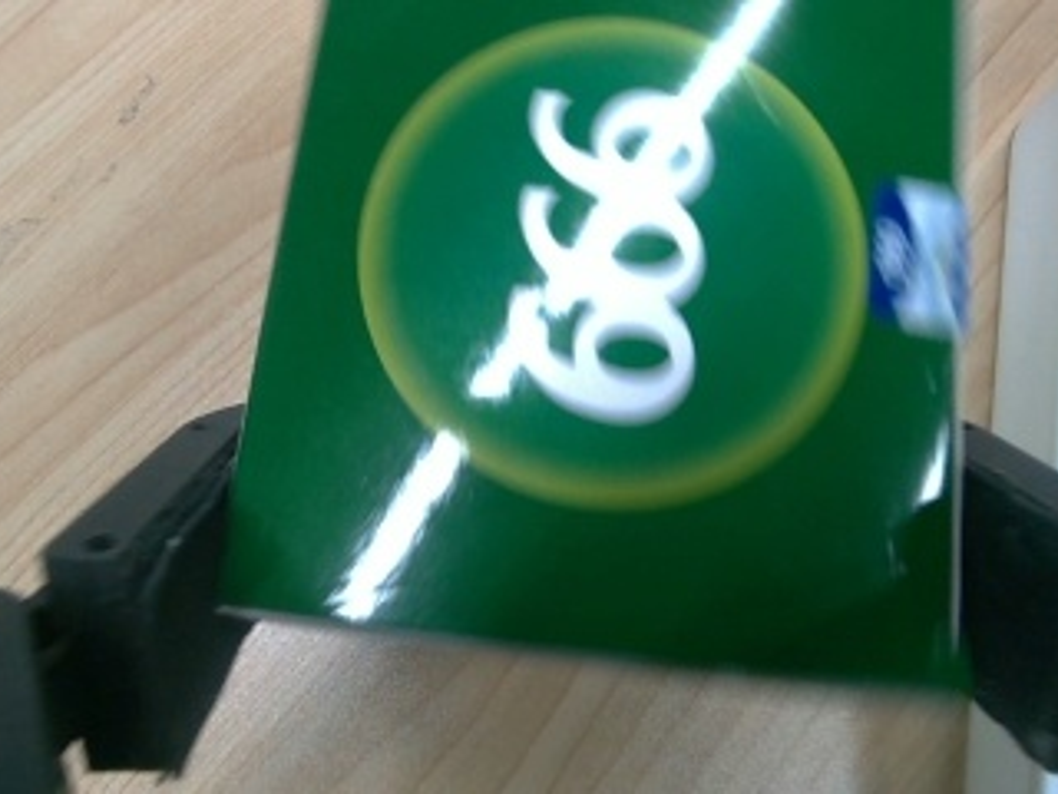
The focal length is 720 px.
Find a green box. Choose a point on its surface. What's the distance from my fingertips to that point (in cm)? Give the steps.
Where the fingertips would meet: at (551, 444), depth: about 11.4 cm
Green box: at (600, 444), depth: about 7.5 cm
Ahead = object depth - fingertip depth = 7.5 - 11.4 = -3.9 cm
Right of the fingertips: about 0.2 cm
Down from the fingertips: about -0.2 cm
Total distance = sqrt(ahead^2 + right^2 + down^2) = sqrt((-3.9)^2 + 0.2^2 + (-0.2)^2) = 3.9 cm
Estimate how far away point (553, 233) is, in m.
0.078
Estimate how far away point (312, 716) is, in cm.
14.4
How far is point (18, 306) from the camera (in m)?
0.163
